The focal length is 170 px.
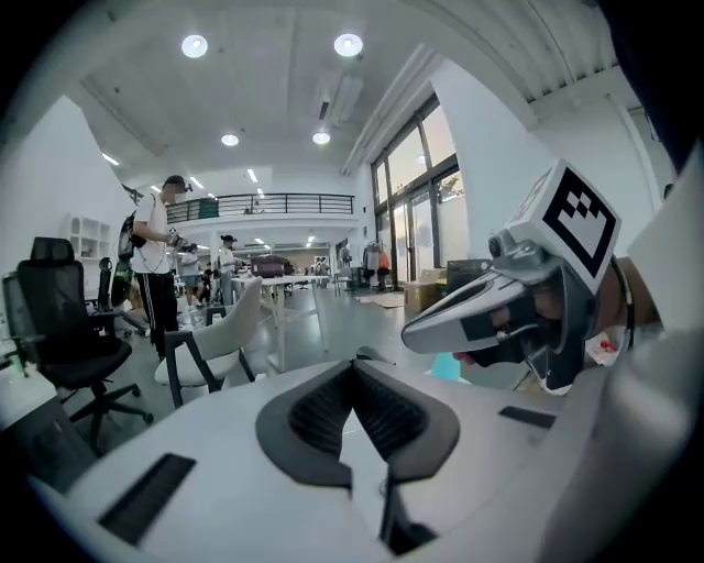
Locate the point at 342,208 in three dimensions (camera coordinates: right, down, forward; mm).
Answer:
(-328, -2902, 6634)

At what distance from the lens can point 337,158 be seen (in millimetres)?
5919

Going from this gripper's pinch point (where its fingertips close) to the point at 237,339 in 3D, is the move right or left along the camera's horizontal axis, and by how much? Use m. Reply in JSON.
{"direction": "left", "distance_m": 0.445}

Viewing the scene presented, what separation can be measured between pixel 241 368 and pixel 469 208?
12.073 feet

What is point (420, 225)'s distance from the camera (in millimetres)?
3913

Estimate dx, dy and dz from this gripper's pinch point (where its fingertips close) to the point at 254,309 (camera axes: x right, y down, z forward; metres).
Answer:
(-0.434, 0.086, 0.569)

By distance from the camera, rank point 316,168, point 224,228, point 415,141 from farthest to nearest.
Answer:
point 316,168 > point 224,228 > point 415,141

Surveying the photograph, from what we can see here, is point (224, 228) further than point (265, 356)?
Yes

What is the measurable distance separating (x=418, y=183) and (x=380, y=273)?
109.93 inches

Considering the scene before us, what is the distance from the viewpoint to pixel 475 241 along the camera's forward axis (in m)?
2.269

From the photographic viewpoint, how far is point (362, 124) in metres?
4.449

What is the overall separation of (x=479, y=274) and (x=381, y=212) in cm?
471.9

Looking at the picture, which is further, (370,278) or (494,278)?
(370,278)

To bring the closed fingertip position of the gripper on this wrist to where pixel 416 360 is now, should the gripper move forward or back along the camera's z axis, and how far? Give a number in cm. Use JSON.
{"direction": "forward", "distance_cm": 129.8}

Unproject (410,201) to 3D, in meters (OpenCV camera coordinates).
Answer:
(1.613, -2.053, 4.118)

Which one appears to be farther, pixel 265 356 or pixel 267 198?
pixel 267 198

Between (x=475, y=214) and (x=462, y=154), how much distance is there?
1.113 m

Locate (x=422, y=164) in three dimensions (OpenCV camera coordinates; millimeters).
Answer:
(1789, -2823, 3488)

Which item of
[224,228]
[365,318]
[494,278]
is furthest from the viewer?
[224,228]

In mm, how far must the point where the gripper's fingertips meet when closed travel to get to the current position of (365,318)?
2750

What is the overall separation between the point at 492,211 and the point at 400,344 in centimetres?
231.3

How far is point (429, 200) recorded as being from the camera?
352.8 centimetres

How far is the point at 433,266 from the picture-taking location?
353.9cm

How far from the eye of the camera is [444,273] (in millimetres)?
2793

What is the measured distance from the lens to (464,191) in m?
2.304

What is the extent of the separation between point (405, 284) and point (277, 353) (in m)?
2.502

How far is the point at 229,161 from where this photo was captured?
4706 millimetres
